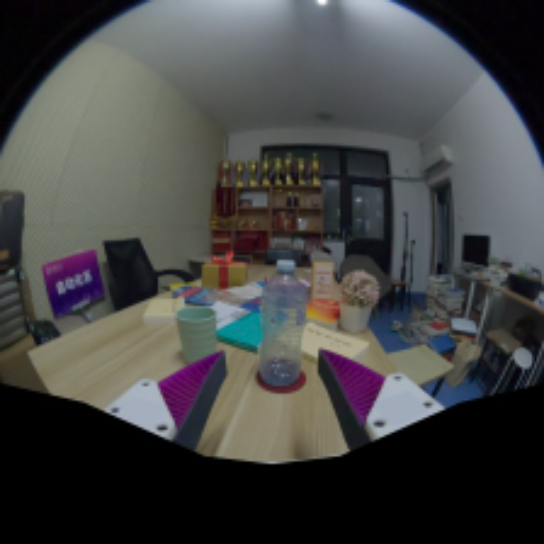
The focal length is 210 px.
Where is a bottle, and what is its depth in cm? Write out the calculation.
Position in the image: (285, 299)
Edge pixels: (264, 322), (305, 324)
Size in the image = sqrt((305 - 264)^2 + (324 - 322)^2) = 41 px
Real size: about 6.1 cm
Distance = focal length * real size / size in the image = 210 * 6.1 / 41 = 31.2 cm
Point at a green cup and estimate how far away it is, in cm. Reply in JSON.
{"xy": [195, 326], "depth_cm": 34.8}
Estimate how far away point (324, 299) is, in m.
0.840
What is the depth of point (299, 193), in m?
3.358
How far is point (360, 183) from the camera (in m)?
3.358
